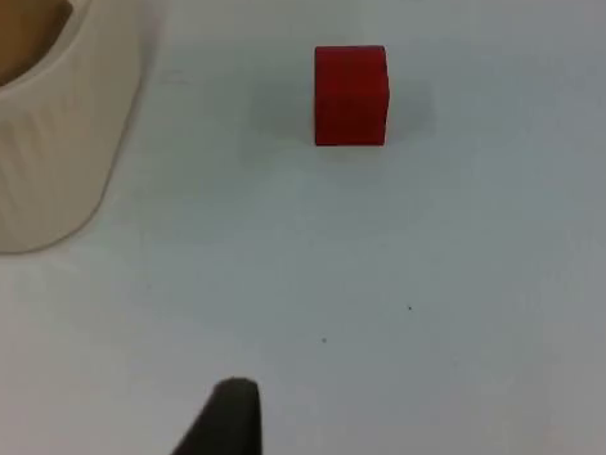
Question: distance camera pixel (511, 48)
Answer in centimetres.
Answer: 62.9

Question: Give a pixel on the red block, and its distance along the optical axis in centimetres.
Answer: (350, 95), 52.1 centimeters

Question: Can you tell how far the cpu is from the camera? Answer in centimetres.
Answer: Not found.

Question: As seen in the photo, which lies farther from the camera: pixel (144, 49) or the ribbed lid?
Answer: No ribbed lid in view.

